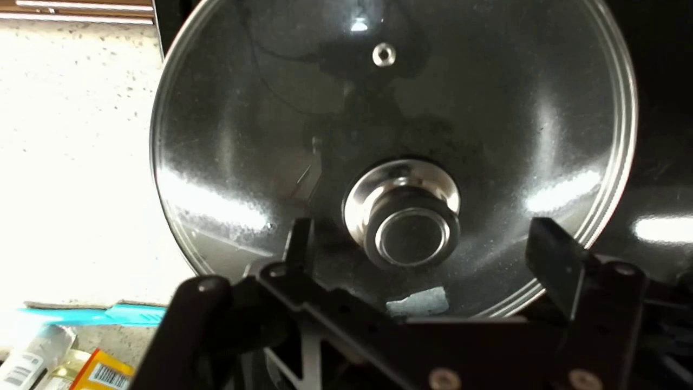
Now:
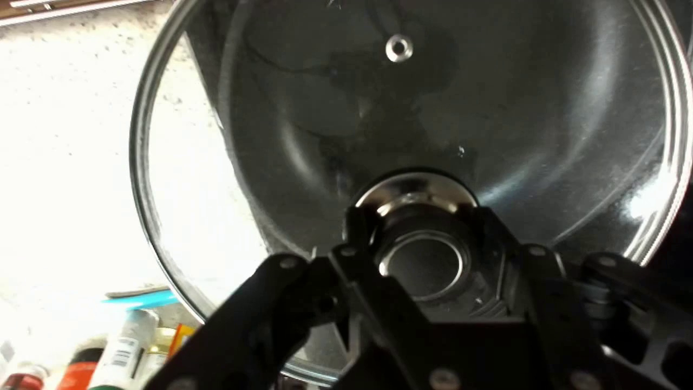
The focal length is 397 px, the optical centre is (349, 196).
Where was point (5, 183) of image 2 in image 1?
out of view
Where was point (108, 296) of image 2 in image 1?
[27, 304]
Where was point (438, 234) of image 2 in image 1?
moved
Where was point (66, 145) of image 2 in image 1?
[23, 141]
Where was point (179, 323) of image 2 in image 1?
[96, 348]
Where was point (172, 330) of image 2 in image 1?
[86, 355]
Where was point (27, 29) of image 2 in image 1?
[14, 25]
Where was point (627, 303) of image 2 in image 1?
on the gripper
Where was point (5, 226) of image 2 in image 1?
out of view
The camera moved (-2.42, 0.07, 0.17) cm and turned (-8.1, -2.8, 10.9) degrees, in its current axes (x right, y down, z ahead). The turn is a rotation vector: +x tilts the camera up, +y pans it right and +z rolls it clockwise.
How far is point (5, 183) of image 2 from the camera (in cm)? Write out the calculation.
In image 1: out of view, so can't triangulate
Depth ≈ 35.9 cm
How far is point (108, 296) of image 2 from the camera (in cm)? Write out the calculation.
In image 1: (27, 304)
Lens distortion: small
Without the rotation = (27, 304) rotated by (8.1, 2.8, -10.9) degrees = (88, 296)
Shift in x = 88 - 108 = -20 px
Pixels from centre = 88 - 349 = -261 px
Depth = (focal length · move right - pixels from centre · move ahead) / shift = (397 · (-2.42) - (-261) · 0.17) / (-20) = (-960.74 - (-44.37)) / (-20) = -916.37 / (-20) = 45.8 cm
